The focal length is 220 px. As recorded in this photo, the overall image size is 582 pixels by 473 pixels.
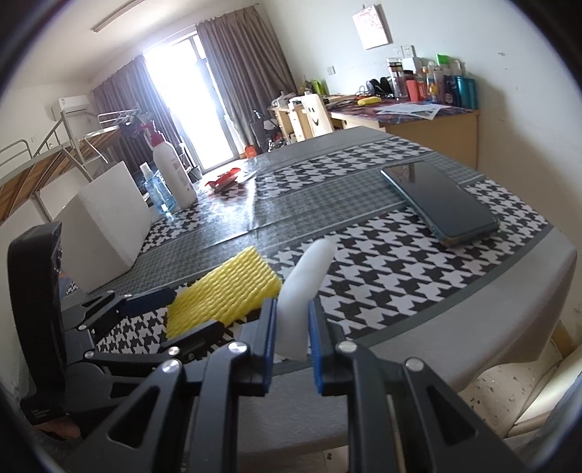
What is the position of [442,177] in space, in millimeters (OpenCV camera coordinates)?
(184, -86, 217)

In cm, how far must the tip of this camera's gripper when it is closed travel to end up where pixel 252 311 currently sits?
5.6

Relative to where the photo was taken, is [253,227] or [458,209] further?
[253,227]

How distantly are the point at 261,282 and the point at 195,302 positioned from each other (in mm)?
65

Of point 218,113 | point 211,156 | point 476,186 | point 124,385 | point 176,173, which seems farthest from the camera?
point 211,156

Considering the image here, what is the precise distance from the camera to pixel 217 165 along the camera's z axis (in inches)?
144.89

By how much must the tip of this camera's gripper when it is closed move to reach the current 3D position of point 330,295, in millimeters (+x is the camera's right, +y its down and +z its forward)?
(28, -1, 37)

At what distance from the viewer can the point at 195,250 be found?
27.8cm

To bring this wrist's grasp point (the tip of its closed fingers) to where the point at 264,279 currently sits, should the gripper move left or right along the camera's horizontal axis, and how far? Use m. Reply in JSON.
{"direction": "left", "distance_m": 0.022}

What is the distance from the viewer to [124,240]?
30.3cm

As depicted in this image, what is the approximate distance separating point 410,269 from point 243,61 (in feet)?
12.984

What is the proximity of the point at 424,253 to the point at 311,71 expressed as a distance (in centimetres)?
290.2

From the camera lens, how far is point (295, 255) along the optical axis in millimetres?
211

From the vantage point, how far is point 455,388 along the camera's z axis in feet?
0.274

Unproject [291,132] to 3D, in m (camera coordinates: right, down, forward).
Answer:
(-0.005, -1.379, 2.405)

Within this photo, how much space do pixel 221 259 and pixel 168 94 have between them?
4127mm

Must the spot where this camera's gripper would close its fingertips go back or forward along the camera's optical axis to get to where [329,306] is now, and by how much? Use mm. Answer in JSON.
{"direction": "forward", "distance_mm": 30}

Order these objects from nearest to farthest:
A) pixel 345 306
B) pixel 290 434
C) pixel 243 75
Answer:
pixel 290 434 < pixel 345 306 < pixel 243 75

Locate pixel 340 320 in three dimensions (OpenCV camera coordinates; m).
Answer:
(0.034, 0.050, 0.148)

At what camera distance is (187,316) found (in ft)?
0.553

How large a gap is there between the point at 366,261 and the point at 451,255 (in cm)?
7.7

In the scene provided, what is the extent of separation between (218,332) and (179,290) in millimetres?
117

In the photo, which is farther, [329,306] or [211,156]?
[211,156]

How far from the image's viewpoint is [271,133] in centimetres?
287.9

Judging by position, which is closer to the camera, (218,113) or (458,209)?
(458,209)

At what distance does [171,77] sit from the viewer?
2.530 meters

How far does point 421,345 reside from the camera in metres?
0.113
